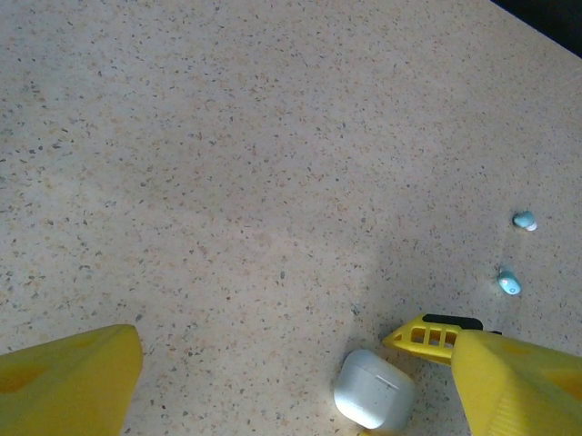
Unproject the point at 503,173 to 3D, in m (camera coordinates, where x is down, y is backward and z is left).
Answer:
(-0.047, -0.380, -0.230)

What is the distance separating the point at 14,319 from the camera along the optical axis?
0.182 m

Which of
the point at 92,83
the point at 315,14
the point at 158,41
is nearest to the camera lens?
the point at 92,83

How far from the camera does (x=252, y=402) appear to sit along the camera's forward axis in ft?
0.721

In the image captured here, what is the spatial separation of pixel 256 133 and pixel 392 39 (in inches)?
7.82

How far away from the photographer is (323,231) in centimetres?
27.1

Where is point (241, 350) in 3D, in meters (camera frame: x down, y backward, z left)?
(0.085, -0.225, 0.032)

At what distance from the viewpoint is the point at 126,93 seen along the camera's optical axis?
0.235 meters

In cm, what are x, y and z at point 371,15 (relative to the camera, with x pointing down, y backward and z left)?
(-20.4, -35.5, -8.2)

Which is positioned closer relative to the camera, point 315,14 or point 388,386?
point 388,386

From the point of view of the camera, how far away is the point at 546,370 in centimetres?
6.8

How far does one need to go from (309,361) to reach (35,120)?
23.0 cm

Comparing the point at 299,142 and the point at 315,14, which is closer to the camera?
the point at 299,142

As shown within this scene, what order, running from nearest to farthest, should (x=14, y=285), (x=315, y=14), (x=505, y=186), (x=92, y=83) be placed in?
(x=14, y=285) → (x=92, y=83) → (x=315, y=14) → (x=505, y=186)

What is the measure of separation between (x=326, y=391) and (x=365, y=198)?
15.0 centimetres

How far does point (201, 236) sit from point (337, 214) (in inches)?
4.25

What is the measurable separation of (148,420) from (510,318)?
31.7 cm

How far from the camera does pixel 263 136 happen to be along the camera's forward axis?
26.9 centimetres

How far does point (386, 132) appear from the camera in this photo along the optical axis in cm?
32.4

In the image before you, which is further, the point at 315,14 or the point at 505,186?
the point at 505,186

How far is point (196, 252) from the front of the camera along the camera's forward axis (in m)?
0.229

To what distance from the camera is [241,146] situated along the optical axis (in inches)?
10.24

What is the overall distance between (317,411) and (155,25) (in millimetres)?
294
